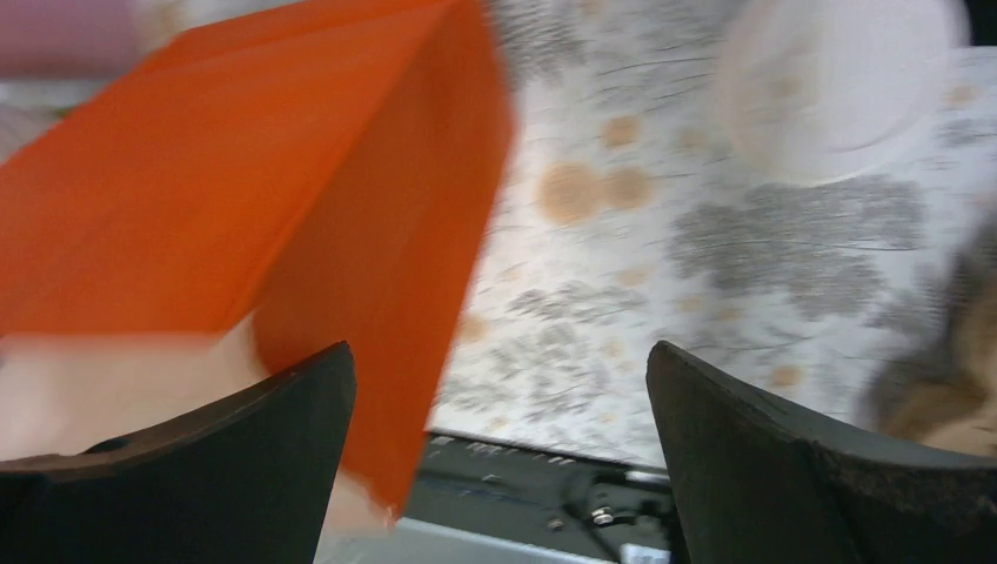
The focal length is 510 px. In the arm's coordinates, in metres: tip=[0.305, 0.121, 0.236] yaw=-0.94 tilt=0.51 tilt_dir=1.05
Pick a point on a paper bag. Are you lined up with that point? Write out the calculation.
Paper bag: at (261, 188)
Going straight down, the gripper lands at: (578, 183)
Offset right in the picture ≈ -0.071 m
Offset up in the picture ≈ 0.045 m
Picture right, in the arm's axes = (cos(yaw), sin(yaw)) = (cos(-0.94), sin(-0.94)) = (0.590, -0.808)
Picture up, in the arm's axes = (-sin(yaw), cos(yaw)) = (0.808, 0.590)
Move = offset right × picture right + offset up × picture up = -0.071 × (0.590, -0.808) + 0.045 × (0.808, 0.590) = (-0.006, 0.084) m
Goal = tip + move = (0.305, 0.121) + (-0.006, 0.084) = (0.299, 0.205) m
Length of the move = √((-0.006)² + 0.084²) = 0.084 m
Lined up (within 0.02 m)? 0.084 ≥ 0.02, so no
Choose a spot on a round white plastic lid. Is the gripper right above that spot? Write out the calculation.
Round white plastic lid: at (832, 73)
Going straight down, the gripper lands at: (578, 183)
Offset right in the picture ≈ 0.110 m
Offset up in the picture ≈ 0.073 m
Picture right, in the arm's axes = (cos(yaw), sin(yaw)) = (cos(-0.94), sin(-0.94)) = (0.590, -0.808)
Picture up, in the arm's axes = (-sin(yaw), cos(yaw)) = (0.808, 0.590)
Move = offset right × picture right + offset up × picture up = 0.110 × (0.590, -0.808) + 0.073 × (0.808, 0.590) = (0.124, -0.046) m
Goal = tip + move = (0.305, 0.121) + (0.124, -0.046) = (0.429, 0.075) m
Length of the move = √(0.124² + (-0.046)²) = 0.132 m
Lined up (within 0.02 m)? 0.132 ≥ 0.02, so no
